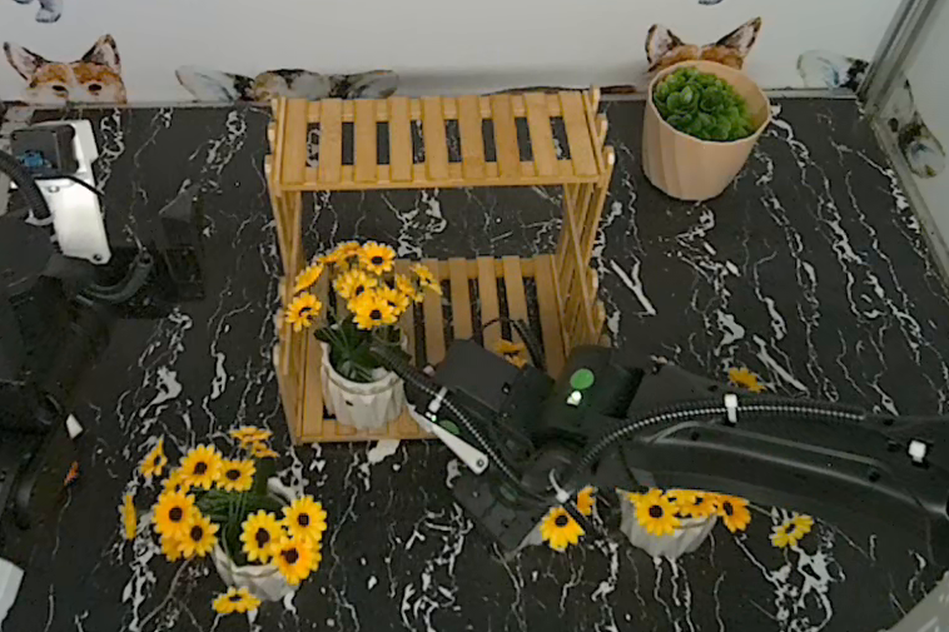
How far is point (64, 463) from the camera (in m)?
0.52
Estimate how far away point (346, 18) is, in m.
1.21
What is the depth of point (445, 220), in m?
1.12
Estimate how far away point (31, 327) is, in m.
0.50
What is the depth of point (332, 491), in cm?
90.9
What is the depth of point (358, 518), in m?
0.89
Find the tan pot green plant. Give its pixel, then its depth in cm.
(702, 120), 106.4 cm
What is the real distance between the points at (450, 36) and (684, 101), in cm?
31.1
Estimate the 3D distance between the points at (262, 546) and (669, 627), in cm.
37.2
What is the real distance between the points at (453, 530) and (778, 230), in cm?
53.3
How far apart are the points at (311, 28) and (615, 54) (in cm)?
39.8
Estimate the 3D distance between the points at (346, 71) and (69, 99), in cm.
37.9
